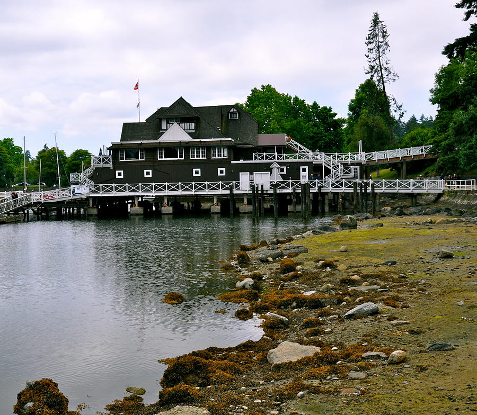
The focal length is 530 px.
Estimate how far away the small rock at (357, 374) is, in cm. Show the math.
Opposite edges: (347, 374), (366, 376)
Physical span ≈ 34.0 cm
Span in pixels = √((366 − 347)² + (376 − 374)²) = 19 px
Distance = focal length × physical span ÷ span in pixels = 530 × 34.0 ÷ 19 = 948.4 cm
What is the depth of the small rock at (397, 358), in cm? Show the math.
Opposite edges: (388, 357), (407, 357)
Physical span ≈ 35.6 cm
Span in pixels = 407 − 388 = 19 px
Distance = focal length × physical span ÷ span in pixels = 530 × 35.6 ÷ 19 = 993.1 cm
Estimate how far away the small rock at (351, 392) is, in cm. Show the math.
Opposite edges: (340, 392), (360, 392)
Physical span ≈ 33.9 cm
Span in pixels = 360 − 340 = 20 px
Distance = focal length × physical span ÷ span in pixels = 530 × 33.9 ÷ 20 = 898.4 cm
